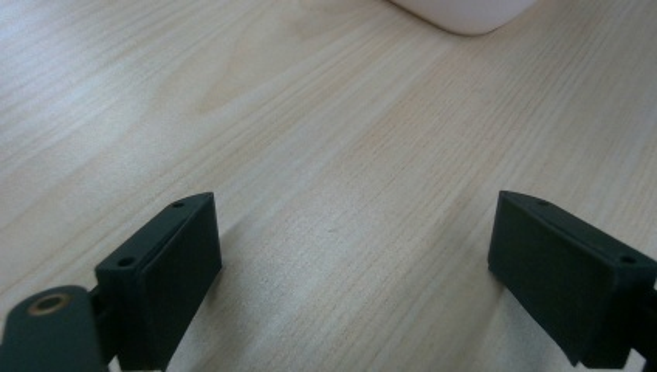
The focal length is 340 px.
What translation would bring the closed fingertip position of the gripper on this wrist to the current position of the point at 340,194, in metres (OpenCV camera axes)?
(-0.006, -0.005, 0.001)

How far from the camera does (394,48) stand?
150 mm

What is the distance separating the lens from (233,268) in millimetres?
102

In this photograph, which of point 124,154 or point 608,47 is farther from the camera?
point 608,47

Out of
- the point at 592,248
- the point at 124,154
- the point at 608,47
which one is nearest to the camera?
the point at 592,248

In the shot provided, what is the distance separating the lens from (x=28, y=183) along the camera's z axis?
0.379 feet

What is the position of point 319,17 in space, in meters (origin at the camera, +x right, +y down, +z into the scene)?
(-0.004, -0.080, 0.160)

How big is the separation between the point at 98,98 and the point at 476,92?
0.154 meters

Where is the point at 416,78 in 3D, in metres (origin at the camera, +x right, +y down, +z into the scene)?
(0.037, -0.045, 0.141)

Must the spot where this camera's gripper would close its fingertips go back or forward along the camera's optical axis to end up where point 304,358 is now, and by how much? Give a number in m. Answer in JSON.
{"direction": "back", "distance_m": 0.023}

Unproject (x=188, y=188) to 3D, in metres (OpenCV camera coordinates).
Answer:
(-0.048, 0.001, 0.115)

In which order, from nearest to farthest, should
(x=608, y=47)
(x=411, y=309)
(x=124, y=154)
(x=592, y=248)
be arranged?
1. (x=592, y=248)
2. (x=411, y=309)
3. (x=124, y=154)
4. (x=608, y=47)

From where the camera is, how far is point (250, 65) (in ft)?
0.472

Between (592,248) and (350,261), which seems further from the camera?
(350,261)

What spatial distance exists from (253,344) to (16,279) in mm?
75

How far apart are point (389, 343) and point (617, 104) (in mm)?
133

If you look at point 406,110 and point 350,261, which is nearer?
point 350,261

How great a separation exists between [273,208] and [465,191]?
66 mm

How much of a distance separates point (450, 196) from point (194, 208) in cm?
8.1

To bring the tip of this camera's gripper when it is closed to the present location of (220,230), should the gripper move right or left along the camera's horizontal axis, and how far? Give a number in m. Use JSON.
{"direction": "left", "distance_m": 0.044}

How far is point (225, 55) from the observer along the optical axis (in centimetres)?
14.7

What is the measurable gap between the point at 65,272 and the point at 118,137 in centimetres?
5.1

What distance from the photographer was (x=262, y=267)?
102 mm

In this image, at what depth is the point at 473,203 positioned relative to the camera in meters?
0.113

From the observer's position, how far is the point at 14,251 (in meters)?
0.104

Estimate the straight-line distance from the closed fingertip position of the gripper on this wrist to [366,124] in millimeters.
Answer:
35

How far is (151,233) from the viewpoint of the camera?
0.223 feet
